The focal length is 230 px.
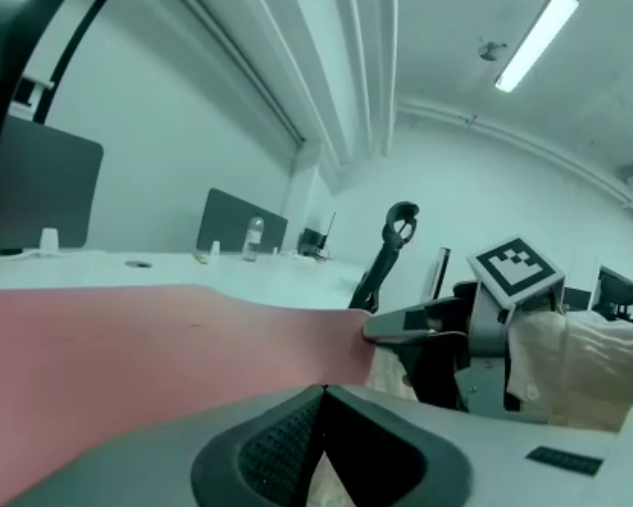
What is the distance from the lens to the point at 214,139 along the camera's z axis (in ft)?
3.56

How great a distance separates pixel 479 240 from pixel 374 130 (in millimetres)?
1846

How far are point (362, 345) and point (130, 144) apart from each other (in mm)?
994

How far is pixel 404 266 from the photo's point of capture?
8.989ft

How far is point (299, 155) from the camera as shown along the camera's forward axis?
2.07m

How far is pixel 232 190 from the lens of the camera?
1.34m

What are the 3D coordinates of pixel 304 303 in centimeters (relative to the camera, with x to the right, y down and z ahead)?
(-3.1, 12.7, 57.8)

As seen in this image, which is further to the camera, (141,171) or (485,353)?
(141,171)

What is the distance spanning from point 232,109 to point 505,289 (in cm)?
142.9

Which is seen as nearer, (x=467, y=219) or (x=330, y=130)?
(x=330, y=130)

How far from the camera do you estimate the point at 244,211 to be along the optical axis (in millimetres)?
1039

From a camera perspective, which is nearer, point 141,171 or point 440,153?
point 141,171

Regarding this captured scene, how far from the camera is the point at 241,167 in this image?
1.37 meters

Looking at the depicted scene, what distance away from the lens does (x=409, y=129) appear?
2.77 m

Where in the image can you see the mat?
(60, 356)

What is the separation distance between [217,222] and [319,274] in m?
0.55

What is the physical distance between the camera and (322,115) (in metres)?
1.87

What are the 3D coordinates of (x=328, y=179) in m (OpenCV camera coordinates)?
(0.135, -0.836, 2.548)
